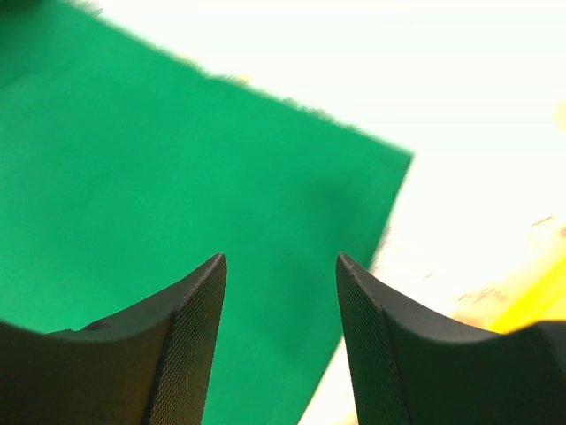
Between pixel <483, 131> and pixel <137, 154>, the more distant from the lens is pixel <137, 154>.
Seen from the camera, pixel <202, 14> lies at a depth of 28.9 cm.
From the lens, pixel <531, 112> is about 23.7 cm away.
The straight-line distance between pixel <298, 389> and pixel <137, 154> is 22.7 cm.
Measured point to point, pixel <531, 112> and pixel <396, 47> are 10.4 cm apart.
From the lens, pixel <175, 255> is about 28.2 cm away.
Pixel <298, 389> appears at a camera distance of 25.6 cm.
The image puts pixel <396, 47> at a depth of 25.6 cm.
